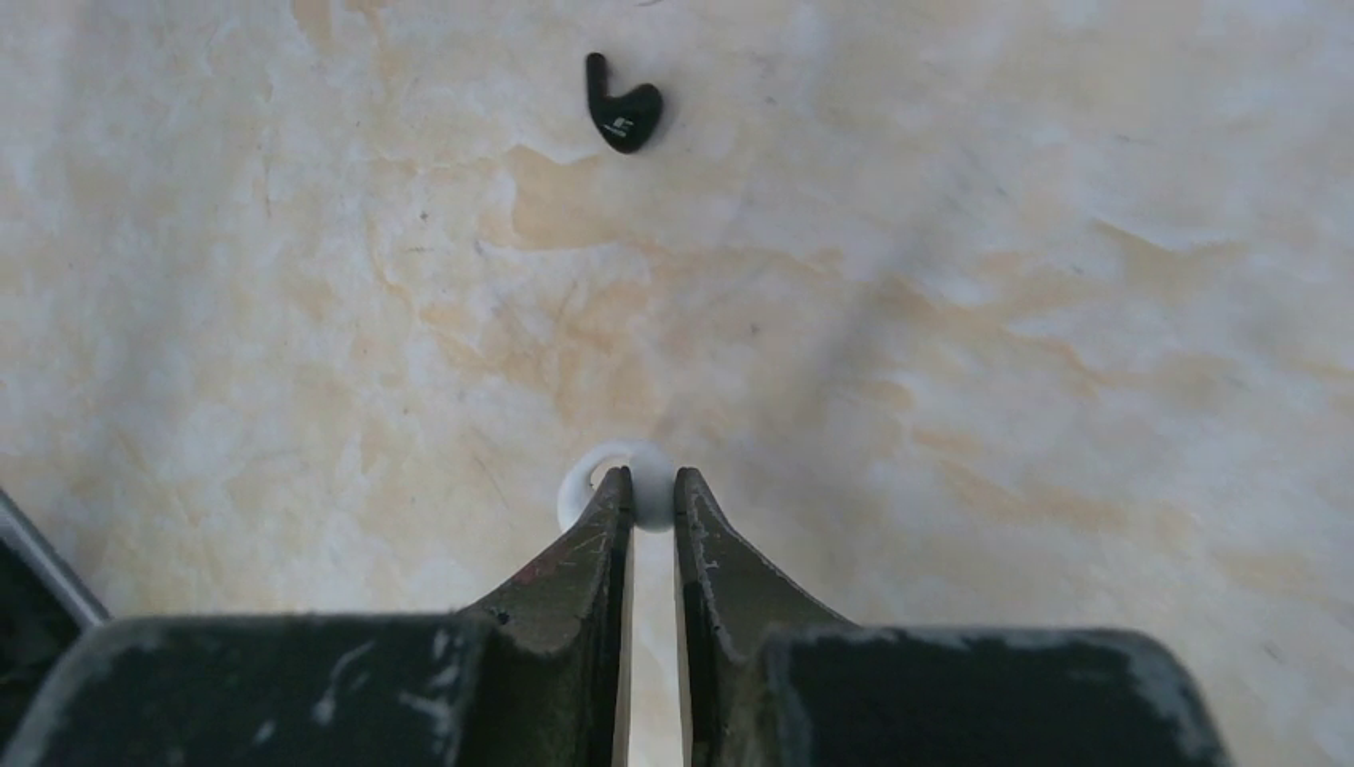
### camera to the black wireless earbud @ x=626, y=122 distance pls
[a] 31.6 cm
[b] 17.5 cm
b

